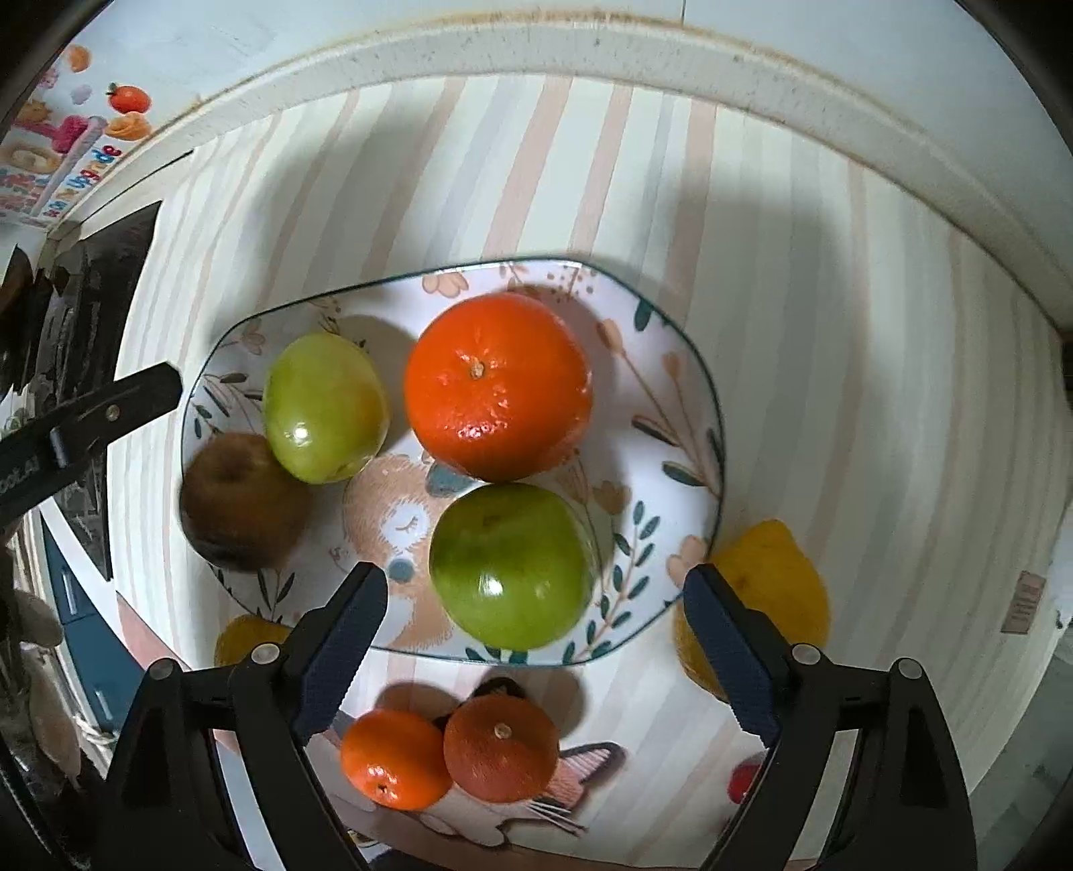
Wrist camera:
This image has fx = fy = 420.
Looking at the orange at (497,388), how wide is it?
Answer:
~5.9 cm.
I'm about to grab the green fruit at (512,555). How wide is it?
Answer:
~5.0 cm.
